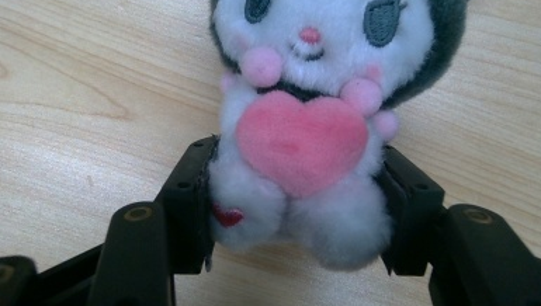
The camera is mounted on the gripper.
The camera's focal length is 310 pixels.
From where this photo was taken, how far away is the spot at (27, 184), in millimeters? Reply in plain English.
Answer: The spot at (27, 184) is at a depth of 114mm.
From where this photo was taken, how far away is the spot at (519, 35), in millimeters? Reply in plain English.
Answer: The spot at (519, 35) is at a depth of 124mm.
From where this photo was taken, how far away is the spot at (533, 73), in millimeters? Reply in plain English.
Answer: The spot at (533, 73) is at a depth of 125mm.
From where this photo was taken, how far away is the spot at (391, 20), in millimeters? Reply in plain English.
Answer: The spot at (391, 20) is at a depth of 72mm.
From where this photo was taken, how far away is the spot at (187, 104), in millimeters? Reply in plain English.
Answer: The spot at (187, 104) is at a depth of 116mm.
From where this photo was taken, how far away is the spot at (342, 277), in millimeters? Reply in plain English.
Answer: The spot at (342, 277) is at a depth of 123mm.
